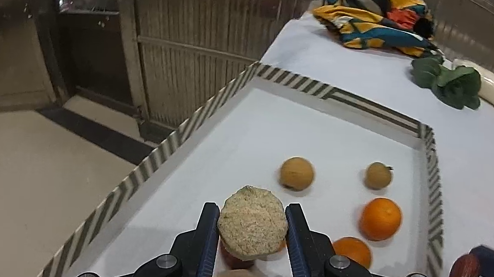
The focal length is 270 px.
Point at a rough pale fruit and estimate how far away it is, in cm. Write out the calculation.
Pixel: (296, 173)
Endpoints: (280, 167), (313, 179)
Size in pixels = √((313 − 280)² + (179 − 167)²) = 35 px
Actual size ≈ 2.9 cm
Distance = focal length × actual size / size in pixels = 270 × 2.9 / 35 = 22.4 cm
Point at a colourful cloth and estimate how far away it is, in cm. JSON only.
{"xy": [362, 1], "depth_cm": 53.6}
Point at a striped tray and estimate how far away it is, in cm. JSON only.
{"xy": [330, 99], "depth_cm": 29.4}
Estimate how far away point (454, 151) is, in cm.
28.5
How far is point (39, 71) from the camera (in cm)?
130.5
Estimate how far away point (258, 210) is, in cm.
10.9
